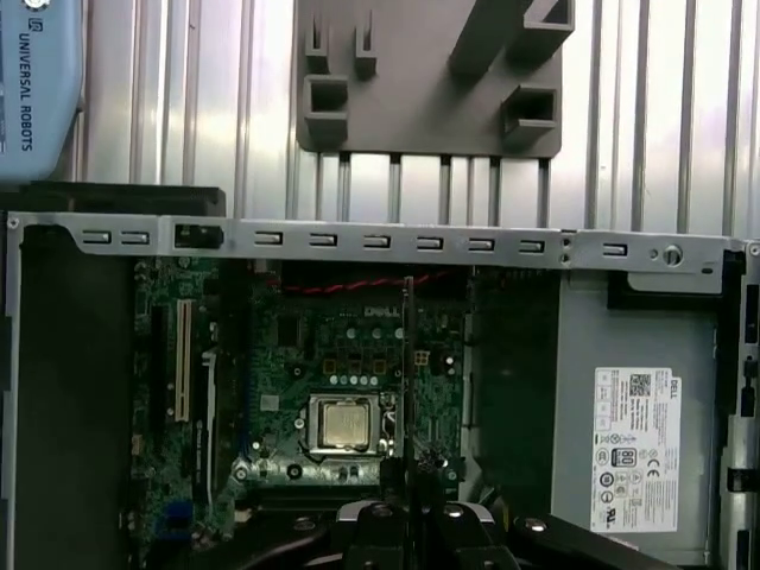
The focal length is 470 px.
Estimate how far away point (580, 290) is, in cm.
21.6
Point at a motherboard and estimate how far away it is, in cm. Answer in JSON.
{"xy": [298, 344], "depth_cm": 35.1}
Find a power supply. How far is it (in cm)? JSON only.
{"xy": [635, 439], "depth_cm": 21.9}
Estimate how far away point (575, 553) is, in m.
0.099
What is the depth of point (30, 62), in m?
0.316
